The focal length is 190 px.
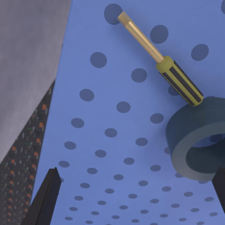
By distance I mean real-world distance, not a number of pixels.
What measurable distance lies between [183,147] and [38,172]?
262 millimetres

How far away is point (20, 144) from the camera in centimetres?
168.0

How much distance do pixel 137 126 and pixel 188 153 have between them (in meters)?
0.09

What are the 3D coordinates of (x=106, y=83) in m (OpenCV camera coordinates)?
(-0.008, -0.035, 0.234)

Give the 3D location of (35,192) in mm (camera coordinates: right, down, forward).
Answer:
(-155, 163, 395)

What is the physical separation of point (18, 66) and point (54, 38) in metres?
0.31

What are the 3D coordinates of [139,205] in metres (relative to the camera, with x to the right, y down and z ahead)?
(0.060, 0.200, 0.408)

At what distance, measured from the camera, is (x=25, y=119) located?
2.278 feet

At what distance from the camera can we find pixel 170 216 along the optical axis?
0.43 meters

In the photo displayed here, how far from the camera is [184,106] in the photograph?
24.6 centimetres

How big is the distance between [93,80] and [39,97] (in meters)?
0.63

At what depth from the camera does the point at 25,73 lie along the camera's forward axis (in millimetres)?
540

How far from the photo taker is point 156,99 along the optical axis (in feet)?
0.80

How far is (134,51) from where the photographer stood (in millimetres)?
207

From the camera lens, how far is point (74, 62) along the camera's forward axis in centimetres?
22.0

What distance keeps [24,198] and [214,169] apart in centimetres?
245.5

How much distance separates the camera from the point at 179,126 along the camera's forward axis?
23.2 cm
